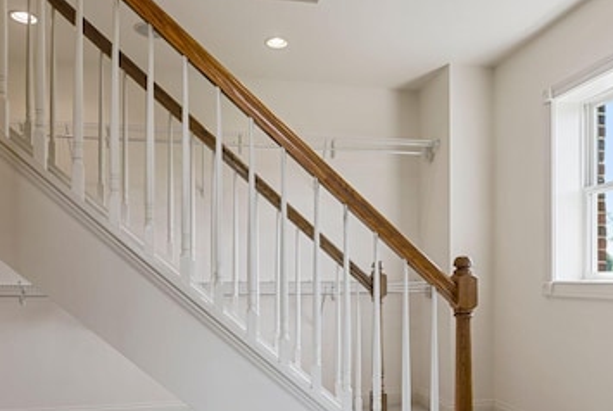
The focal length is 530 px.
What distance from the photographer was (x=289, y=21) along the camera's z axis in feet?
10.8

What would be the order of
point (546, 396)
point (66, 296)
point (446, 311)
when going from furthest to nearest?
point (446, 311), point (546, 396), point (66, 296)

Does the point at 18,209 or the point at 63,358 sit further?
the point at 63,358

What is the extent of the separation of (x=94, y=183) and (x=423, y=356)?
8.97 ft

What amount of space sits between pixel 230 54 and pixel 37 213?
7.87 ft

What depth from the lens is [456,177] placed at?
149 inches

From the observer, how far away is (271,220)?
3972 mm

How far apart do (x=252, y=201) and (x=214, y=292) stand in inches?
12.2

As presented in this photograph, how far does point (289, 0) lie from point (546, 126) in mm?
1691

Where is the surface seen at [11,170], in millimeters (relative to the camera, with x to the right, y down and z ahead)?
(-863, -96, 1598)

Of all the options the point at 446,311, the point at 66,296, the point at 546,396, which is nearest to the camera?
the point at 66,296

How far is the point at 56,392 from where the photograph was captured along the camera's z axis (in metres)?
3.61

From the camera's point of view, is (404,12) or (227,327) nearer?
(227,327)

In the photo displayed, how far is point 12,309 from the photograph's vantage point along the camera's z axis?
3640mm

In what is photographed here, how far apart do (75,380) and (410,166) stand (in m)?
2.96

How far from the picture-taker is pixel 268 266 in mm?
3804

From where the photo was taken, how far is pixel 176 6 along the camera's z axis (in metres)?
3.15

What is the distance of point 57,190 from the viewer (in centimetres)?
160

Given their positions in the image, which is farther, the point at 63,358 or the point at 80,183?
the point at 63,358

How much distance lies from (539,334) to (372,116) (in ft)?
6.75

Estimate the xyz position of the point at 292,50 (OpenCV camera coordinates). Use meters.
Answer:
(-0.09, -1.00, 3.68)

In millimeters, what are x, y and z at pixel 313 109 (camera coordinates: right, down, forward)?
(56, -716, 4202)

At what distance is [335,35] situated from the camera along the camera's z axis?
11.3 ft
